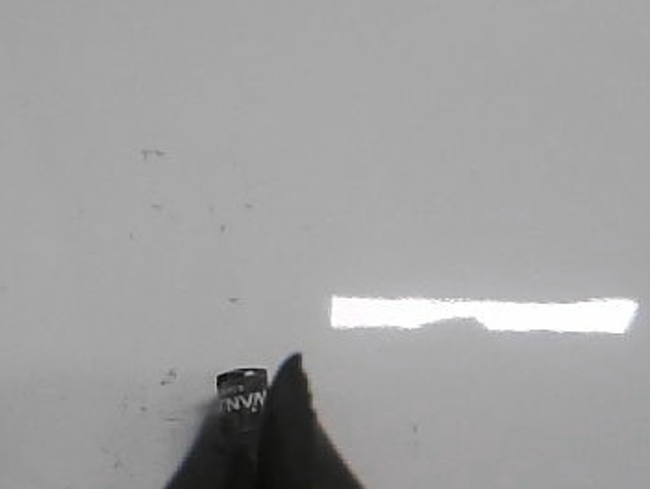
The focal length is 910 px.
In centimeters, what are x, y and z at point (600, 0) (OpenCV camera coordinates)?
(11.7, -10.3, 40.0)

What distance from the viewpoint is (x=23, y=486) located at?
35.9 cm

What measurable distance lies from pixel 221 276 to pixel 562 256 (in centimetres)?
14.2

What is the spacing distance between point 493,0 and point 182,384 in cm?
20.9

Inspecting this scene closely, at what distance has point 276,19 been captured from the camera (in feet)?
1.288

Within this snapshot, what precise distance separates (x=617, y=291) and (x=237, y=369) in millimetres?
160

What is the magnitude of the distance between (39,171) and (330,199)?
0.405 feet

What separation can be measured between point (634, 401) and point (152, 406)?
0.644ft

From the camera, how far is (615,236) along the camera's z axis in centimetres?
38.9

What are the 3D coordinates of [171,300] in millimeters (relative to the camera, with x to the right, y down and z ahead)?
(-64, 24, 375)

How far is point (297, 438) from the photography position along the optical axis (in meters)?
0.106

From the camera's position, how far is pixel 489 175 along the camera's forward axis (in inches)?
15.33

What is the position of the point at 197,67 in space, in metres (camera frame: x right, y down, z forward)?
(-0.055, -0.076, 0.388)

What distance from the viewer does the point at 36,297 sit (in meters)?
0.371

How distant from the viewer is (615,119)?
15.55 inches

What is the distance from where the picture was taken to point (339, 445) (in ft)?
1.213

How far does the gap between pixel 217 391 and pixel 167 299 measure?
0.144ft

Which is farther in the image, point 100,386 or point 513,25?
point 513,25

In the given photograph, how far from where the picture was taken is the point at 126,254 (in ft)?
1.234
